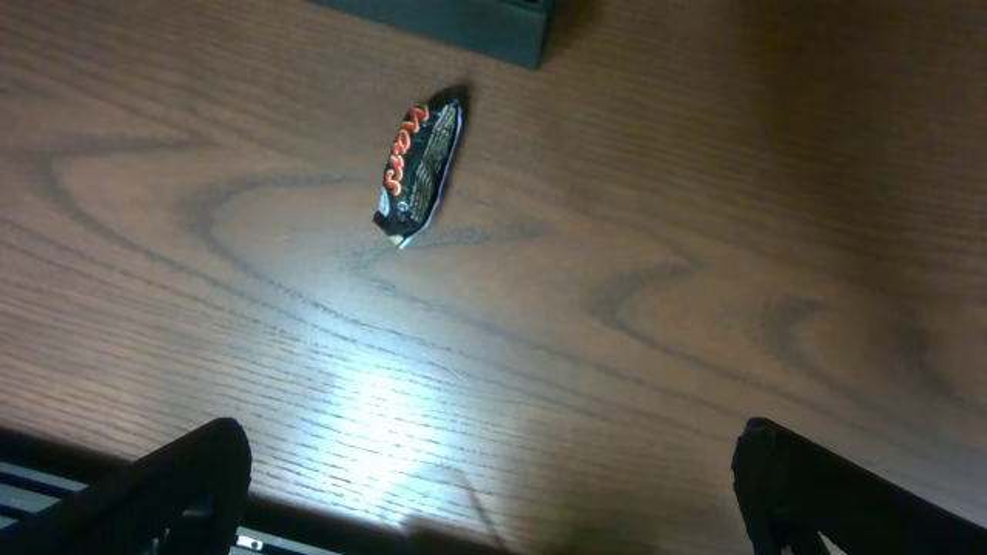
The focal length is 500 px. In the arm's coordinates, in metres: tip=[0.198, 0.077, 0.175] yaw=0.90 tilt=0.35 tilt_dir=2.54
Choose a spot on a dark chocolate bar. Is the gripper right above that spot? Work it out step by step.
Dark chocolate bar: pixel (420, 161)
Where the gripper would land: (499, 310)
Offset right in the picture ≈ -0.039 m
Offset up in the picture ≈ 0.079 m
Picture right, in the arm's axes = (cos(yaw), sin(yaw)) = (cos(0.90), sin(0.90)) = (0.622, 0.783)
Picture up, in the arm's axes = (-sin(yaw), cos(yaw)) = (-0.783, 0.622)
Move = offset right × picture right + offset up × picture up = -0.039 × (0.622, 0.783) + 0.079 × (-0.783, 0.622) = (-0.086, 0.019) m
New position = tip + move = (0.198, 0.077) + (-0.086, 0.019) = (0.112, 0.096) m
Distance to move = √((-0.086)² + 0.019²) = 0.088 m
Lined up (within 0.02 m)? 0.088 ≥ 0.02, so no
